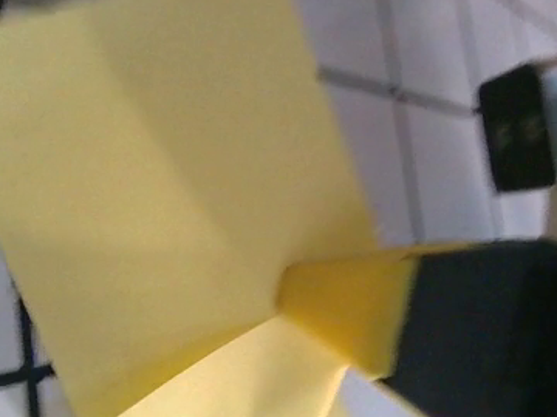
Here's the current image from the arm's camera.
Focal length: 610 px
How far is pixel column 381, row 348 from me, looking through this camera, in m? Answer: 0.156
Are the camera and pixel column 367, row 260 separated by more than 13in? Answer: No
